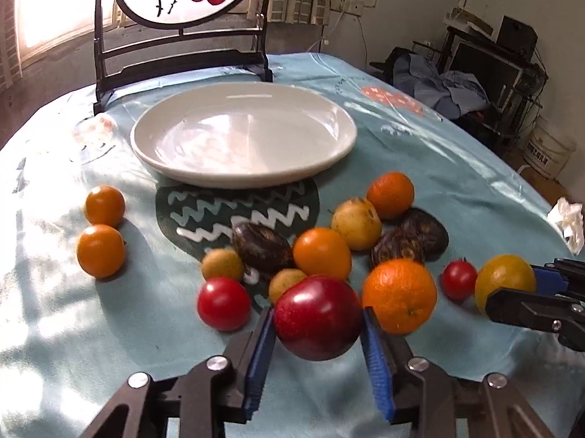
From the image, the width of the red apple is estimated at 3.8 cm.
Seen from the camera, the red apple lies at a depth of 10.3 cm.
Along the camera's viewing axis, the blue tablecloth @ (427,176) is 30.3 cm out.
